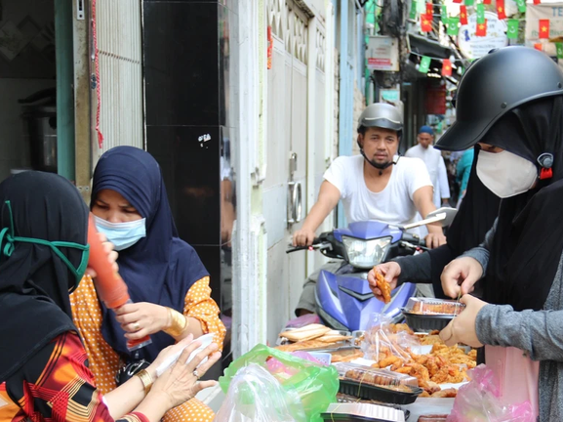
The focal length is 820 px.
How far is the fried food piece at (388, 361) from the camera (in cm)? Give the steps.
Edge pixels: (373, 365), (402, 364)
Physical size ≈ 12.5 cm
Apparent size = sqrt((402 - 373)^2 + (365 - 364)^2) = 29 px
Distance from the camera = focal length * physical size / apparent size = 820 * 12.5 / 29 = 353.4 cm
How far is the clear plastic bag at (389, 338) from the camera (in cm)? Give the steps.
Edge pixels: (362, 341), (418, 341)
Physical size ≈ 27.4 cm
Apparent size = 418 - 362 = 56 px
Distance from the camera = focal length * physical size / apparent size = 820 * 27.4 / 56 = 401.2 cm
